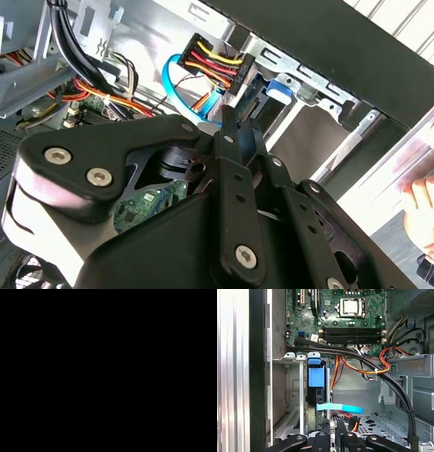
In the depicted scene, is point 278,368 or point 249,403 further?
point 278,368

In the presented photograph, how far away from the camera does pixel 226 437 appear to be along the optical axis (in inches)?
13.54

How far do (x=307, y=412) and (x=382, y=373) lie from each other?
0.154 m

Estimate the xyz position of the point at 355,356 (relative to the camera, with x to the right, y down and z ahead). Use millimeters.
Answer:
(60, -31, 270)

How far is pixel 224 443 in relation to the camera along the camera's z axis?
34.4 cm

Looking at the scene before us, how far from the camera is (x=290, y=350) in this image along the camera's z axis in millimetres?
307

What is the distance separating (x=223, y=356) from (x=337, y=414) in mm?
326

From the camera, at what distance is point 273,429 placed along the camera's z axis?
18.3 cm

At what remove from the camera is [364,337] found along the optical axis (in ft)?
1.063

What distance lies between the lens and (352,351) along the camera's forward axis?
10.74 inches

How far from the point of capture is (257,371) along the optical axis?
0.168 meters

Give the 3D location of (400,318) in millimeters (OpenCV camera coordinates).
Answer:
(184, -131, 325)

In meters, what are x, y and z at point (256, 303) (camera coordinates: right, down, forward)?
(-0.088, -0.087, 0.167)

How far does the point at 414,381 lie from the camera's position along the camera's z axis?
8.97 inches

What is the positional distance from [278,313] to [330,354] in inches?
5.36

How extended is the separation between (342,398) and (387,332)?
202mm

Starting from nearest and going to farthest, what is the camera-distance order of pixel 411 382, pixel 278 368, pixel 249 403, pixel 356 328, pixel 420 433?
pixel 249 403 → pixel 420 433 → pixel 411 382 → pixel 278 368 → pixel 356 328

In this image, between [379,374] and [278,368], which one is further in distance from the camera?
[278,368]

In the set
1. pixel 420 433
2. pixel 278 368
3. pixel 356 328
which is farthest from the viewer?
pixel 356 328

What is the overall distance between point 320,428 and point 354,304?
28.8cm

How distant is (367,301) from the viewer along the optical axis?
32.8 cm

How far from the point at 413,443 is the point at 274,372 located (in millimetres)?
249

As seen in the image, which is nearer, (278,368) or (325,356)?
(278,368)
